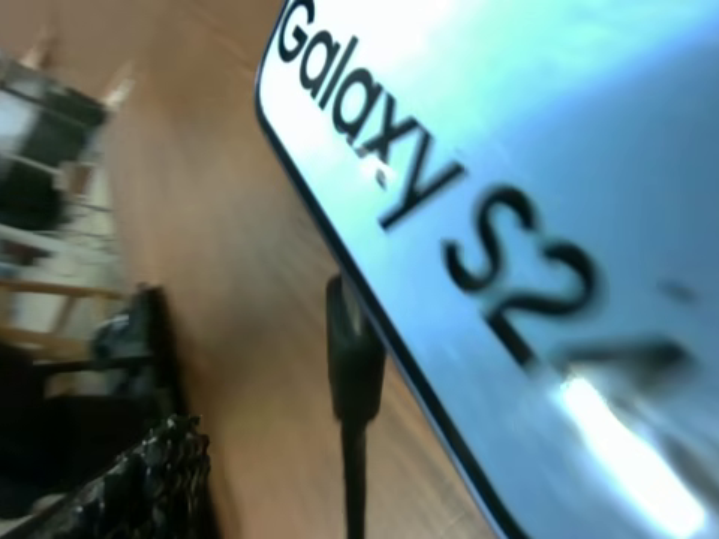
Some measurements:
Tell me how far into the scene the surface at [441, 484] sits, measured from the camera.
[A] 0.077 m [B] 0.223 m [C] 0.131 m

[B] 0.223 m

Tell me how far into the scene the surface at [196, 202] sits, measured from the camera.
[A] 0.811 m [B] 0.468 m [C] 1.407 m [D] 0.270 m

[B] 0.468 m

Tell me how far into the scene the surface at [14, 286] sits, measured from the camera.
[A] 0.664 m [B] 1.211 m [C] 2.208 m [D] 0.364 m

[C] 2.208 m

